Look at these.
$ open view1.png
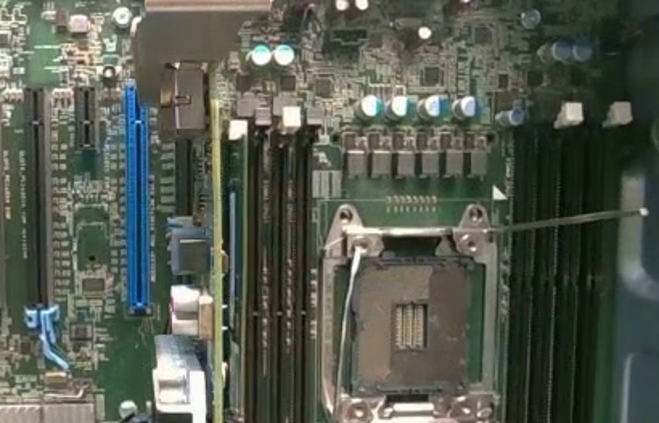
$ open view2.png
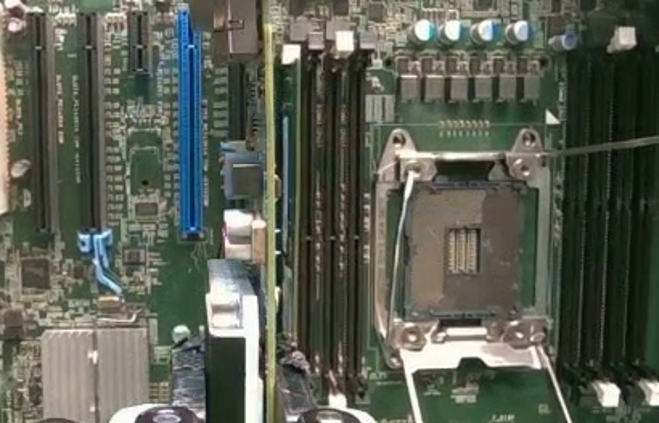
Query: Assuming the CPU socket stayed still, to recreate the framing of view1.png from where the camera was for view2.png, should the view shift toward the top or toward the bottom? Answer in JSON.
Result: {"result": "toward the top"}
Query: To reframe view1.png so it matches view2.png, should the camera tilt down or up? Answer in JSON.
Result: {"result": "down"}
